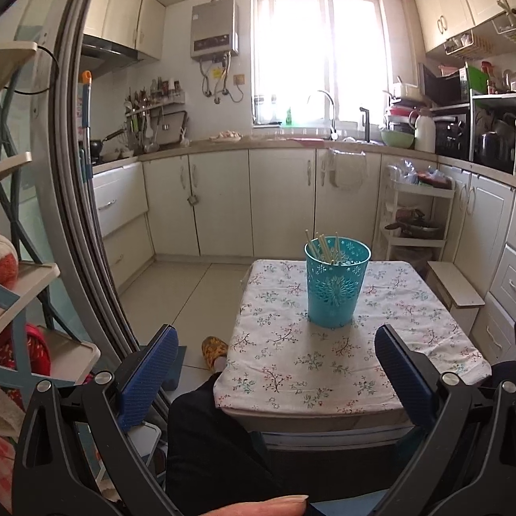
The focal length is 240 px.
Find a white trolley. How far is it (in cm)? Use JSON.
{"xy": [415, 242], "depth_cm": 110.6}
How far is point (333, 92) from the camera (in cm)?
152.9
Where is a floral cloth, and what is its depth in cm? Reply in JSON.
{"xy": [316, 365], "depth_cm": 39.9}
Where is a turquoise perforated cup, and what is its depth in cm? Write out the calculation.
Pixel: (336, 283)
Edge pixels: (307, 284), (362, 281)
Span in the image = sqrt((362 - 307)^2 + (284 - 281)^2) = 55 px
Physical span: about 10.6 cm
Depth = focal length * physical span / span in the image = 240 * 10.6 / 55 = 46.3 cm
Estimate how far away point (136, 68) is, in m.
1.360
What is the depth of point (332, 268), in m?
0.414
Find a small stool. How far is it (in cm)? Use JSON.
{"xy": [455, 285], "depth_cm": 86.1}
